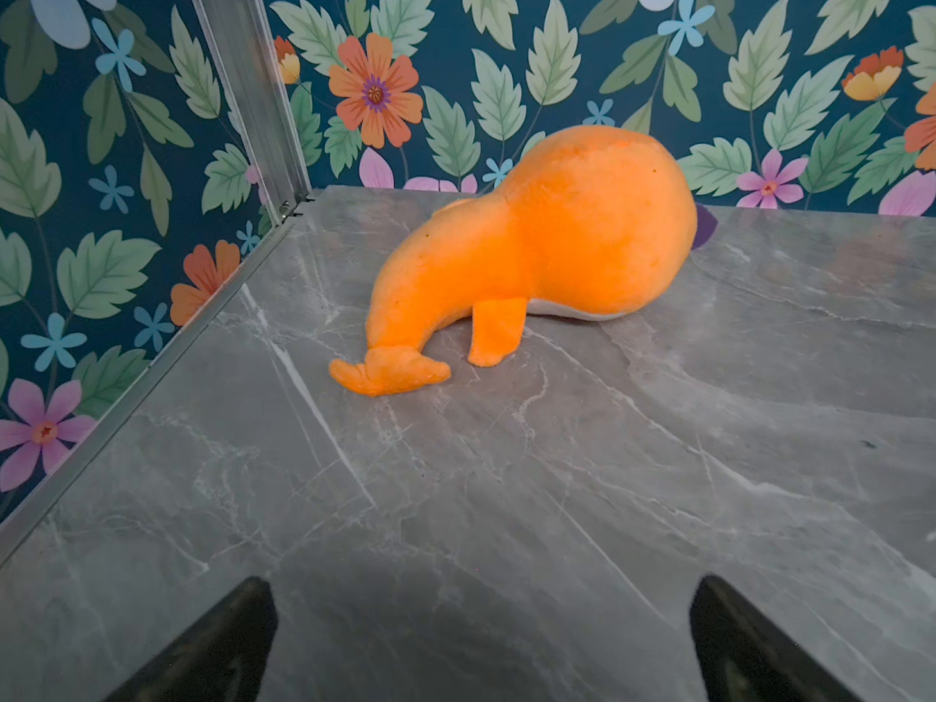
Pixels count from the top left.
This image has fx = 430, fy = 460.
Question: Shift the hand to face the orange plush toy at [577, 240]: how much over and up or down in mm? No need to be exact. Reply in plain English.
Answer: Jog 46mm to the right and 34mm up.

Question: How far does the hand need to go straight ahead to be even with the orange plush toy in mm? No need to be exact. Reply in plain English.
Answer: Something like 167mm.

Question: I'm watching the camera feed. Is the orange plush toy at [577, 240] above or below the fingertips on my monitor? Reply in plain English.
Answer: In the frame, the orange plush toy at [577, 240] is above the fingertips.

